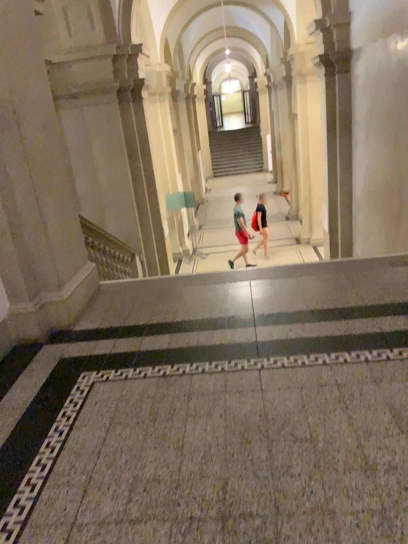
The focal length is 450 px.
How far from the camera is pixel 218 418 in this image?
2.30 meters

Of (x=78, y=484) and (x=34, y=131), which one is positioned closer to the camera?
(x=78, y=484)

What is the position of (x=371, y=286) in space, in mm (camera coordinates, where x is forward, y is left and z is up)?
(3559, -1327, -164)

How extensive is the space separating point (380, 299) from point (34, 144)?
2787 mm

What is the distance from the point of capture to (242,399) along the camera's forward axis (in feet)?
7.94

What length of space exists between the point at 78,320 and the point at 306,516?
8.04 feet

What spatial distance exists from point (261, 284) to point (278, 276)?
22cm

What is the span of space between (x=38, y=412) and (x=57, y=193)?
1701mm

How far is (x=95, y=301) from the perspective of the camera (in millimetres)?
3943

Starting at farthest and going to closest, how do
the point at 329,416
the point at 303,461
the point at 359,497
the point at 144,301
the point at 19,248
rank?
the point at 144,301 > the point at 19,248 > the point at 329,416 > the point at 303,461 > the point at 359,497

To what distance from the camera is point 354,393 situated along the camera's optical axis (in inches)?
92.4

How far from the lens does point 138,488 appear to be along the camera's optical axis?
1.92 m

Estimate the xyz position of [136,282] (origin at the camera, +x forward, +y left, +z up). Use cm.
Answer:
(430, 64, -16)

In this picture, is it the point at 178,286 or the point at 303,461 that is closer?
the point at 303,461

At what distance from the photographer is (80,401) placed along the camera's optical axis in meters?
2.59

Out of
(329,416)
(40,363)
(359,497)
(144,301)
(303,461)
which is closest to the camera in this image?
(359,497)

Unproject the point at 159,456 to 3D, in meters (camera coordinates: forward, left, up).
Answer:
(2.08, 0.20, -0.88)

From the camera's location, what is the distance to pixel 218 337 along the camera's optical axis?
124 inches

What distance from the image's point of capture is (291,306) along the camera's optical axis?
3449 millimetres

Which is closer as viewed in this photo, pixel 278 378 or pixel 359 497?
pixel 359 497

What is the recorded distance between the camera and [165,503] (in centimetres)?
184

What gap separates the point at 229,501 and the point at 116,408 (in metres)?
0.90

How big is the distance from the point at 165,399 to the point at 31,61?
8.71 feet
